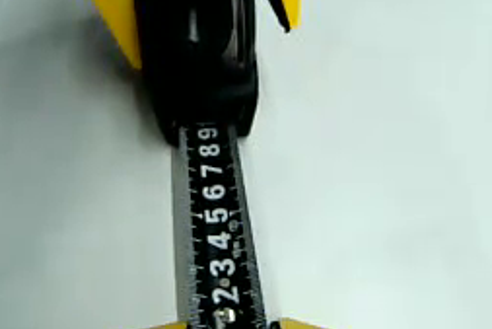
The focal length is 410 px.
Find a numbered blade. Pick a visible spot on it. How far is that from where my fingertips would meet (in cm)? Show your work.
Where the fingertips would meet: pixel (244, 308), depth ≈ 12.5 cm
Numbered blade: pixel (224, 314), depth ≈ 11.6 cm
Forward = object depth - fingertip depth = 11.6 - 12.5 = -0.9 cm
Right of the fingertips ≈ -0.6 cm
Down from the fingertips ≈ -0.2 cm
Straight-line distance = √(forward² + right² + down²) = √((-0.9)² + (-0.6)² + (-0.2)²) = 1.1 cm
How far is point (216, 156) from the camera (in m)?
0.161
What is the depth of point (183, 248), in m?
0.147
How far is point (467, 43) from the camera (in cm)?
23.6
